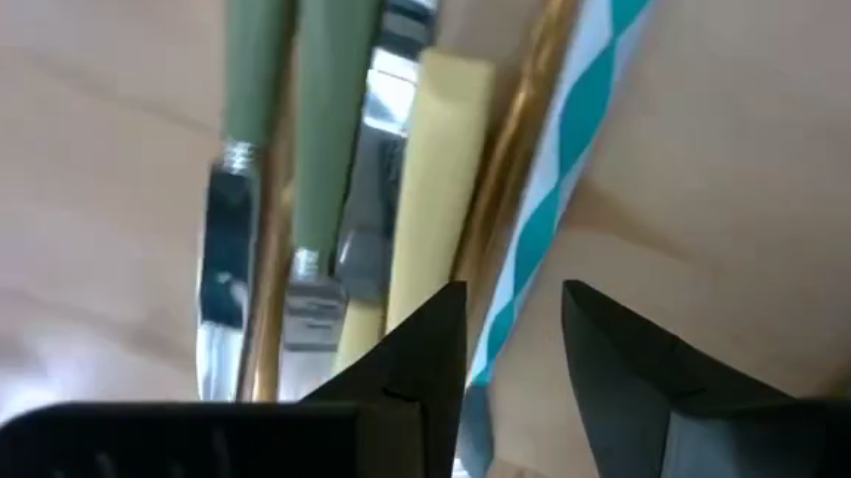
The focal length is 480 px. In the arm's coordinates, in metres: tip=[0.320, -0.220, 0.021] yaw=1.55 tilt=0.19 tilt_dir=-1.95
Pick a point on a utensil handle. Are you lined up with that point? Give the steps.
Utensil handle: at (457, 78)
Spot straight below the gripper: (527, 268)
Offset right in the image ≈ -0.016 m
Offset up in the image ≈ 0.050 m
Image right, in the arm's axes = (cos(yaw), sin(yaw)) = (cos(1.55), sin(1.55)) = (0.021, 1.000)
Image up, in the arm's axes = (-sin(yaw), cos(yaw)) = (-1.000, 0.021)
Move = offset right * image right + offset up * image up = -0.016 * (0.021, 1.000) + 0.050 * (-1.000, 0.021) = (-0.050, -0.015) m
Goal = tip + move = (0.320, -0.220) + (-0.050, -0.015) = (0.270, -0.235) m
Length of the move = sqrt((-0.050)^2 + (-0.015)^2) = 0.052 m
Lined up (within 0.02 m)? 0.052 >= 0.02, so no
